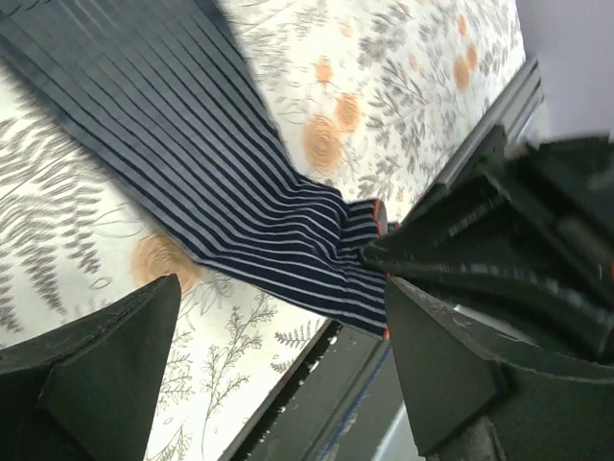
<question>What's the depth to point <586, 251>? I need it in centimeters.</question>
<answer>Around 17.1 centimeters.</answer>
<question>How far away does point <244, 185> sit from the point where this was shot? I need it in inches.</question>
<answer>The depth is 9.7 inches.</answer>
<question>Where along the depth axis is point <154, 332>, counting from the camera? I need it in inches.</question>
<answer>Looks like 4.7 inches.</answer>
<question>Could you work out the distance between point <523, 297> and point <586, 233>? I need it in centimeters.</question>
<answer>3.6 centimeters</answer>
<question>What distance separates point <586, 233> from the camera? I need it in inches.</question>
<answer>Depth: 6.9 inches.</answer>
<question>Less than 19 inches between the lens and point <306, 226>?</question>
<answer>Yes</answer>
